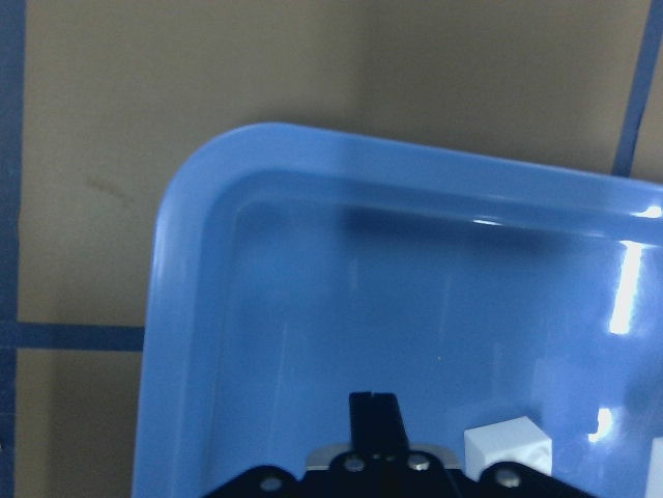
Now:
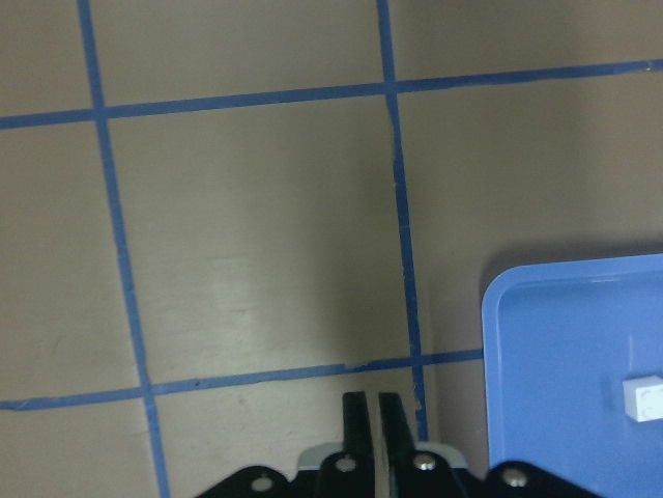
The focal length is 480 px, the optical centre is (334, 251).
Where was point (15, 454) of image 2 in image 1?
out of view
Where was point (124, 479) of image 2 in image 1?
out of view
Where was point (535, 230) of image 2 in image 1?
[337, 77]
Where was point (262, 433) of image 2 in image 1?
out of view
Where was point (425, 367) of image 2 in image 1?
[21, 350]
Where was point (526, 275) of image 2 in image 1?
[275, 154]
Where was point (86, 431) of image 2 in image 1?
out of view
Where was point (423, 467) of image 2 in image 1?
on the gripper
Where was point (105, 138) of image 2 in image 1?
out of view
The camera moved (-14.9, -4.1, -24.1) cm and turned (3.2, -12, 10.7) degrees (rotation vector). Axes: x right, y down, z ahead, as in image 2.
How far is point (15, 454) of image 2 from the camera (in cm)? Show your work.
Match in image 1: out of view, so can't triangulate
Depth by eye ≈ 42.7 cm
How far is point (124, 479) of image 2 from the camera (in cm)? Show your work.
Match in image 1: out of view, so can't triangulate
Depth by eye ≈ 43.4 cm
